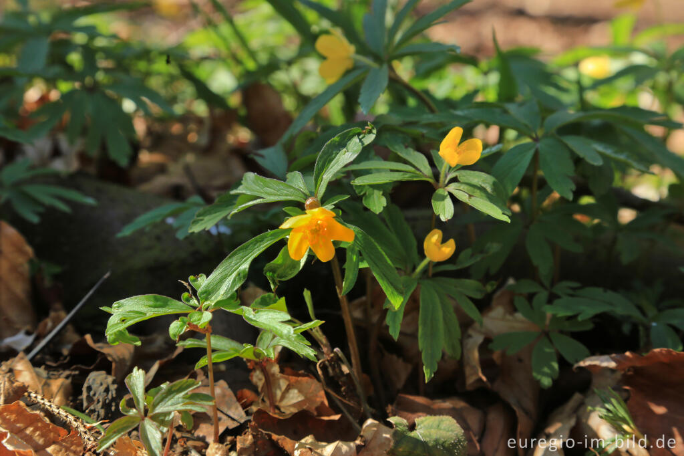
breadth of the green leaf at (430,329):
9 mm
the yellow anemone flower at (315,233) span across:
19 mm
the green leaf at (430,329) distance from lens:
251 mm
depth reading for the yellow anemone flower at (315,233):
219 mm
